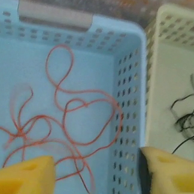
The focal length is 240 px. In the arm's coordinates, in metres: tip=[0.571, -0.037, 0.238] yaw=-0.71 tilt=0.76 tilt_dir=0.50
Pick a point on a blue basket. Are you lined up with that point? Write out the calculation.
Blue basket: pixel (54, 18)
Where the gripper would land, going straight down: (43, 141)
Offset right in the picture ≈ -0.001 m
Offset up in the picture ≈ 0.131 m
Picture right, in the arm's axes = (cos(yaw), sin(yaw)) = (cos(-0.71), sin(-0.71)) = (0.758, -0.652)
Picture up, in the arm's axes = (-sin(yaw), cos(yaw)) = (0.652, 0.758)
Move = offset right × picture right + offset up × picture up = -0.001 × (0.758, -0.652) + 0.131 × (0.652, 0.758) = (0.085, 0.100) m
Target = tip + move = (0.571, -0.037) + (0.085, 0.100) = (0.656, 0.063) m
Length of the move = √(0.085² + 0.100²) = 0.131 m
Lined up (within 0.02 m)? 0.131 ≥ 0.02, so no
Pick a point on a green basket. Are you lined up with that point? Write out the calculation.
Green basket: pixel (167, 15)
Where the gripper would land, going straight down: (43, 141)
Offset right in the picture ≈ 0.141 m
Offset up in the picture ≈ 0.152 m
Picture right, in the arm's axes = (cos(yaw), sin(yaw)) = (cos(-0.71), sin(-0.71)) = (0.758, -0.652)
Picture up, in the arm's axes = (-sin(yaw), cos(yaw)) = (0.652, 0.758)
Move = offset right × picture right + offset up × picture up = 0.141 × (0.758, -0.652) + 0.152 × (0.652, 0.758) = (0.206, 0.023) m
Target = tip + move = (0.571, -0.037) + (0.206, 0.023) = (0.777, -0.014) m
Length of the move = √(0.206² + 0.023²) = 0.207 m
Lined up (within 0.02 m)? 0.207 ≥ 0.02, so no
